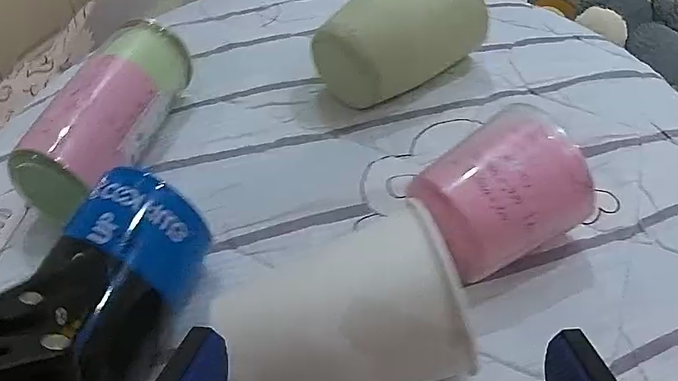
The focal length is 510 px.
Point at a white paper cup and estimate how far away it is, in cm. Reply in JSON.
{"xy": [367, 315], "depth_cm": 16.6}
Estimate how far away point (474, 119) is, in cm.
32.0
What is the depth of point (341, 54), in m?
0.302
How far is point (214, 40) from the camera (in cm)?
39.6
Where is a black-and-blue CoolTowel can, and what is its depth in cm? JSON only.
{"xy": [134, 225], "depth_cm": 19.5}
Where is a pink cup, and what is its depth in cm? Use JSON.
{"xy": [514, 185], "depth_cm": 21.2}
